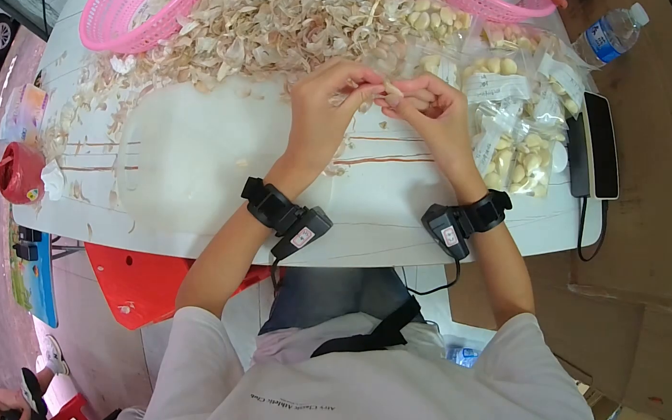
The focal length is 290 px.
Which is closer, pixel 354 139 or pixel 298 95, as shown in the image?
pixel 298 95

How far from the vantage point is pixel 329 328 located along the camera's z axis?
17.58 inches

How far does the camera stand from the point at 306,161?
28.2cm

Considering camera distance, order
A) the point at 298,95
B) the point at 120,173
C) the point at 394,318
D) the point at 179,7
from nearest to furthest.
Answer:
the point at 298,95 < the point at 179,7 < the point at 120,173 < the point at 394,318

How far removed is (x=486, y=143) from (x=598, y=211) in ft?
0.858

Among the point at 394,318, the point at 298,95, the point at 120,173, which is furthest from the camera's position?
the point at 394,318

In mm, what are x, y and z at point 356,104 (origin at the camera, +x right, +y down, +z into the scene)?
(19, -100, 267)

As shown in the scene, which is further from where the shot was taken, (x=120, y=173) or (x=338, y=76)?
(x=120, y=173)

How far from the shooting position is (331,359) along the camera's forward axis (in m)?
0.327

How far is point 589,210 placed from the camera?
1.131 ft

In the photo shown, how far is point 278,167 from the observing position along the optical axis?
0.296 meters

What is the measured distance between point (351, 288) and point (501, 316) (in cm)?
24.8

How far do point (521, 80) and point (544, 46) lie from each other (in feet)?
0.258

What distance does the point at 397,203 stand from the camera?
0.354 meters

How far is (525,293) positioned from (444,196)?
17.3 cm

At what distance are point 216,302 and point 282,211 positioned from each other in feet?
0.468

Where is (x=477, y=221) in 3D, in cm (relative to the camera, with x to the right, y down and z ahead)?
(15.6, 1.6, 29.7)

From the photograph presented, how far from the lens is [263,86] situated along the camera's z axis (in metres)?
0.347

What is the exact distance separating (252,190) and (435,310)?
1014mm

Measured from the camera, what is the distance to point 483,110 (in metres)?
0.329

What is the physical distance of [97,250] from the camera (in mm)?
566

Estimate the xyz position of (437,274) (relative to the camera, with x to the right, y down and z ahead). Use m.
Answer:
(0.393, 0.255, 1.076)

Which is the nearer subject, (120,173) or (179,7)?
(179,7)
